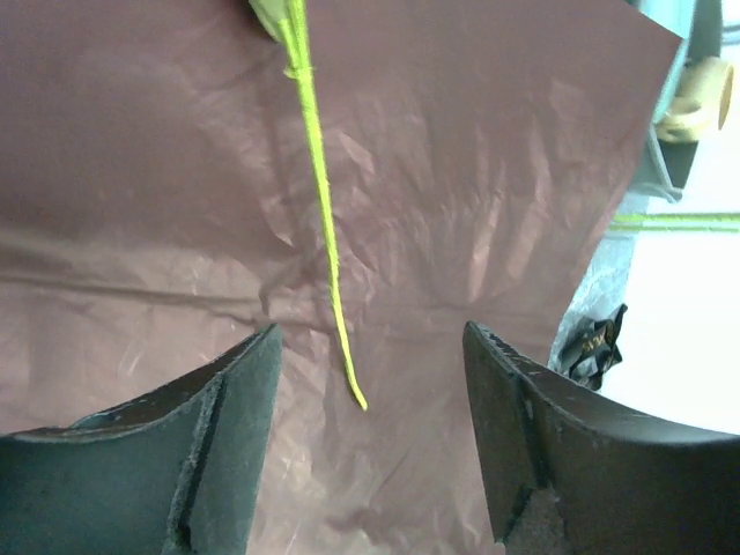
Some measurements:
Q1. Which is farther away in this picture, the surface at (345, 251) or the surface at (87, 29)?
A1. the surface at (345, 251)

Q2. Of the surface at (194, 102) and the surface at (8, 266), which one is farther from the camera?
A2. the surface at (194, 102)

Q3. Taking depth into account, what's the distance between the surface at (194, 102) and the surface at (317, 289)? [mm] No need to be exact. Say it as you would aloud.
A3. one hundred eleven millimetres

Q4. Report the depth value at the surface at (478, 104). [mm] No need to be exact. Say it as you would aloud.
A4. three hundred twenty-five millimetres

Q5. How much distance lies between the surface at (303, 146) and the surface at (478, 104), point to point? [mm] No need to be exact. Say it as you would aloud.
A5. one hundred fifty-eight millimetres

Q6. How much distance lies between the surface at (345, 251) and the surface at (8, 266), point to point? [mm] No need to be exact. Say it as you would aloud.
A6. one hundred fifty-four millimetres

